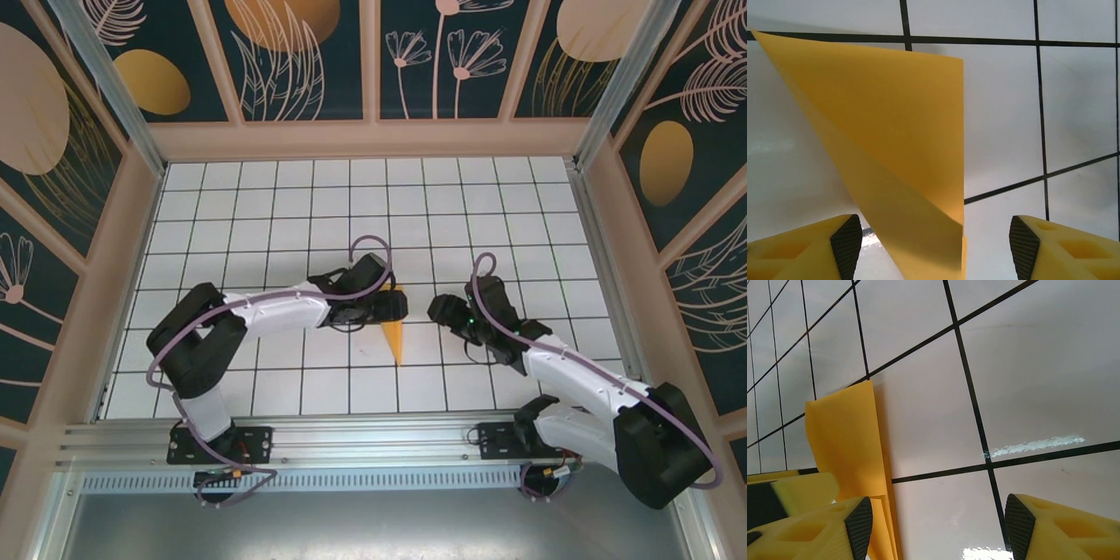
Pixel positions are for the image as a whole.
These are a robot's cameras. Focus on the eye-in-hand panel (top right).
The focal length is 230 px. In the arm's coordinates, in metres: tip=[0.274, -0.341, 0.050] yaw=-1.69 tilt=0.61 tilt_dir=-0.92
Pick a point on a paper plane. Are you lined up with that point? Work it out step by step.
Paper plane: pixel (904, 145)
Where the gripper would land if lowered straight down: (902, 198)
Gap right in the image ≈ -0.001 m
Gap up in the image ≈ 0.030 m
Image right, in the arm's axes = (cos(yaw), sin(yaw)) = (cos(-1.69), sin(-1.69)) = (-0.119, -0.993)
Image up, in the arm's axes = (-sin(yaw), cos(yaw)) = (0.993, -0.119)
Move = gap right × image right + gap up × image up = -0.001 × (-0.119, -0.993) + 0.030 × (0.993, -0.119) = (0.030, -0.003) m
Goal = tip + move = (0.274, -0.341) + (0.030, -0.003) = (0.304, -0.344) m
Distance to move = √(0.030² + (-0.003)²) = 0.030 m
Lined up (within 0.02 m)? 0.030 ≥ 0.02, so no
